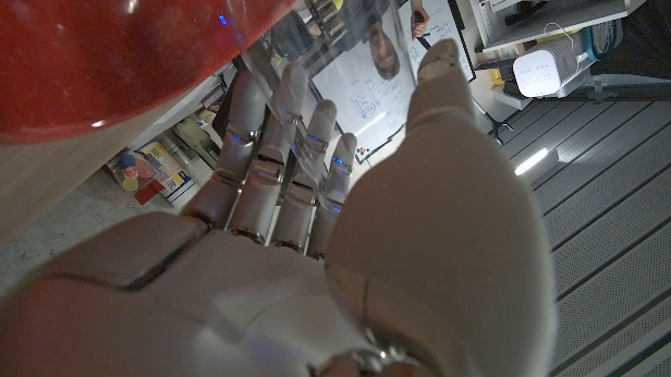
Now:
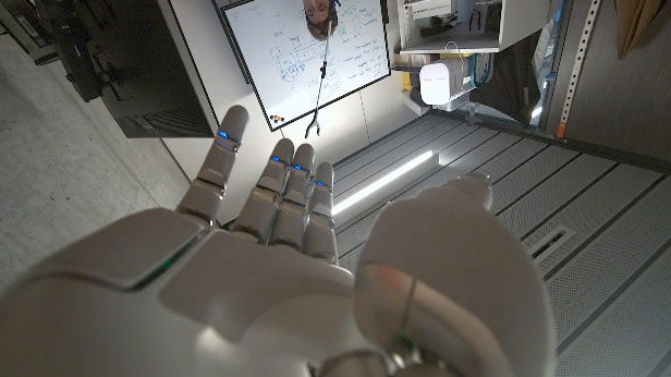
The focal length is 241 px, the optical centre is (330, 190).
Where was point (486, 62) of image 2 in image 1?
[609, 28]
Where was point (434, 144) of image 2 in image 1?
[548, 137]
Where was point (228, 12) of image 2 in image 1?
[314, 79]
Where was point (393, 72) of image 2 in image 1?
[478, 73]
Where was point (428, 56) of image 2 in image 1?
[521, 45]
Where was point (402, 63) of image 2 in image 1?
[487, 60]
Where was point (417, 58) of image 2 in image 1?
[506, 50]
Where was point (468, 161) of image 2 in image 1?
[607, 150]
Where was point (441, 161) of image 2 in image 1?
[563, 157]
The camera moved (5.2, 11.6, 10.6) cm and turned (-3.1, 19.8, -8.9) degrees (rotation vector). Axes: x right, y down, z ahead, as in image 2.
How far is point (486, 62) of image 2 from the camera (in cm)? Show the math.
Match in image 1: (609, 28)
Lens distortion: small, but non-square pixels can throw off triangulation
Depth ≈ 187.6 cm
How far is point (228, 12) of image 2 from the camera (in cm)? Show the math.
Match in image 1: (314, 79)
Lens distortion: small, but non-square pixels can throw off triangulation
Depth ≈ 150.1 cm
